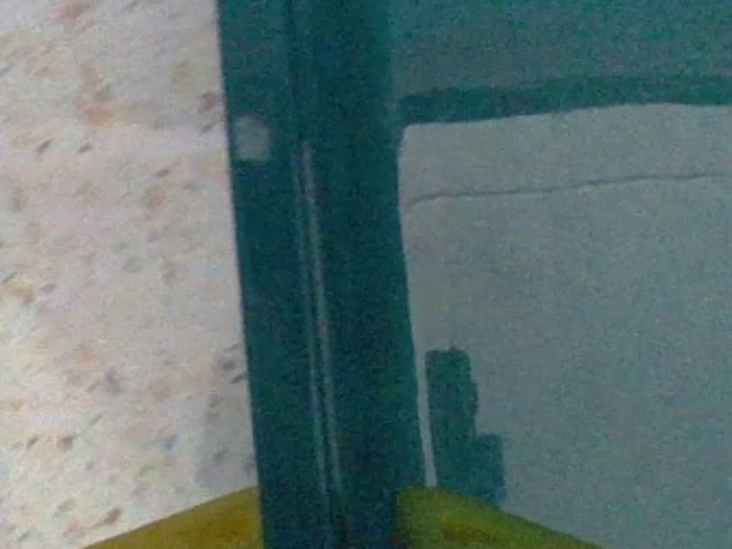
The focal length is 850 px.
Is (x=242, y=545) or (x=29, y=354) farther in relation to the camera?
(x=29, y=354)

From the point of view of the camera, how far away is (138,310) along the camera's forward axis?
0.138 m

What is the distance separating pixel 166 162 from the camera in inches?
5.36

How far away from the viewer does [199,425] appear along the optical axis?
139mm

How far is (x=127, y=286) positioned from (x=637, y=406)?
3.30 inches

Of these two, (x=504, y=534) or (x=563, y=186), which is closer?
(x=504, y=534)

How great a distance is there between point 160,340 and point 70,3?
2.25 inches

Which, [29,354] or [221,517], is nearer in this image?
[221,517]

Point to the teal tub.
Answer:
(290,131)

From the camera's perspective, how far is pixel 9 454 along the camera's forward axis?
139mm

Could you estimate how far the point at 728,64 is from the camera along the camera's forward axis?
0.436ft

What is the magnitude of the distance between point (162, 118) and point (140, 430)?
51 millimetres

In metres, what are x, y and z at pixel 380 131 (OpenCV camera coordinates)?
(0.002, -0.022, 0.132)

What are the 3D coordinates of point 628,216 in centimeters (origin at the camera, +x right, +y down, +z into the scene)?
(4.1, -0.9, 13.5)

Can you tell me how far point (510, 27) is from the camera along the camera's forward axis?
131 mm

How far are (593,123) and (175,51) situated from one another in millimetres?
68

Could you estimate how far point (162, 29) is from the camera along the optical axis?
135 mm

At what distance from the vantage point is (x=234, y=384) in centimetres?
13.8
